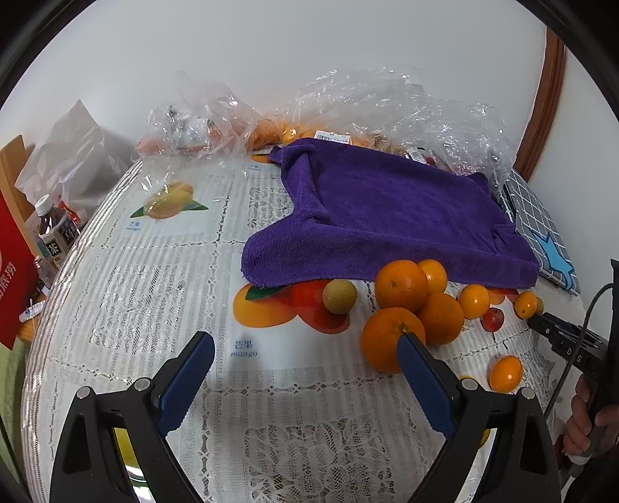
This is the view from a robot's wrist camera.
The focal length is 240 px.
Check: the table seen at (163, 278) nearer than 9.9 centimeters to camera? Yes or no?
no

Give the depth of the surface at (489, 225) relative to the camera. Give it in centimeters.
29.2 centimeters or so.

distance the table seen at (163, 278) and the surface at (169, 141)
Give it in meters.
My estimate is 0.201 meters.

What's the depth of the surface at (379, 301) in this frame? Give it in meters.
Depth: 0.167 meters.

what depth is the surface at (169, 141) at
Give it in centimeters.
The depth is 24.0 centimeters.

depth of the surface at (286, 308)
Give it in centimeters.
The surface at (286, 308) sits about 16.2 centimeters away.

